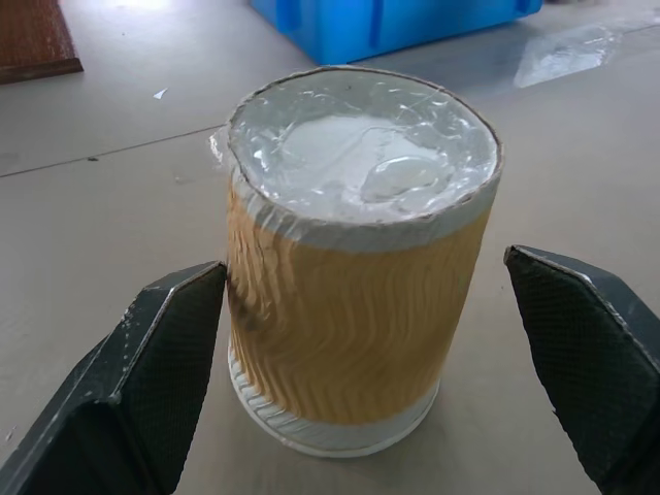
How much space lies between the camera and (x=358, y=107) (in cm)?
9.2

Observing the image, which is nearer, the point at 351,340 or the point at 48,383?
the point at 351,340

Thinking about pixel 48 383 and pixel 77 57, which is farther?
pixel 77 57

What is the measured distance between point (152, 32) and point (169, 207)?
0.663 feet

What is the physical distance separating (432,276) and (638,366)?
0.111 ft

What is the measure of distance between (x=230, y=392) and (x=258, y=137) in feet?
0.241

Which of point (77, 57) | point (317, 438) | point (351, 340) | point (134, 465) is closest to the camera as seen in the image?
point (134, 465)

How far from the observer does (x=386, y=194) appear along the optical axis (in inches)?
2.82

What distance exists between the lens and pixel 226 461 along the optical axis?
104 mm

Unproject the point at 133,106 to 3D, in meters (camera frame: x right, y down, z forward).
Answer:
(-0.111, -0.081, 0.227)

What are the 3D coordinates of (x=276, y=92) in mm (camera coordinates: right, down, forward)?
(-12, -36, 92)

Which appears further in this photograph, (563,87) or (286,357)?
(563,87)

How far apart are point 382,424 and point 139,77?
249 millimetres

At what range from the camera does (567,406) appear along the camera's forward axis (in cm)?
7.6

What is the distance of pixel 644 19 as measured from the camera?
36.5cm

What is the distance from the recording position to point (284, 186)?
73 millimetres

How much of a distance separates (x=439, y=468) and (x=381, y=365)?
1.60 inches

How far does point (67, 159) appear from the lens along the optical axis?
192 millimetres

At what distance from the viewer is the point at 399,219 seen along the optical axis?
6.7 cm

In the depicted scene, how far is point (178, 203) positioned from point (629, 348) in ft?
0.529

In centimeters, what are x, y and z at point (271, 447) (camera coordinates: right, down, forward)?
(-1.6, 5.3, 10.8)

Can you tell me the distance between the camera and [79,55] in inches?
10.52

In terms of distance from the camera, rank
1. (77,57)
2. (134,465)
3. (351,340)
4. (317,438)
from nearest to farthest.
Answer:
(134,465)
(351,340)
(317,438)
(77,57)
